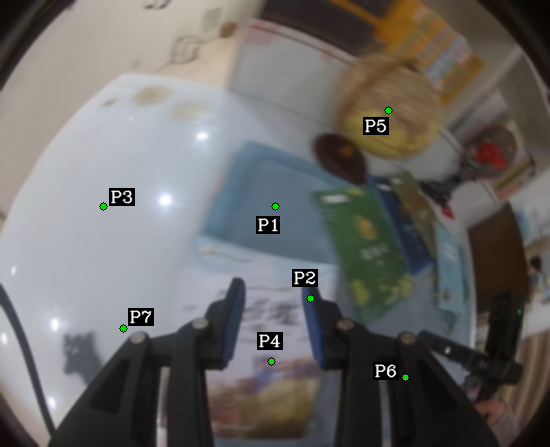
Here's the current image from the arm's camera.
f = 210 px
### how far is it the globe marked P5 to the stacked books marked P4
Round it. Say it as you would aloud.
Thirty-three centimetres.

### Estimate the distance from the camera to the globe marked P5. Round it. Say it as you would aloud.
Twenty-two centimetres.

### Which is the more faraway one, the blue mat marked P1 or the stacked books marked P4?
The blue mat.

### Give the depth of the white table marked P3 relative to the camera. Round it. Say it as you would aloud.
Twenty-two centimetres.

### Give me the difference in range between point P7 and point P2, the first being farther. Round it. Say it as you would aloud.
Eight centimetres.

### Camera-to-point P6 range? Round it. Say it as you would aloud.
Four centimetres.

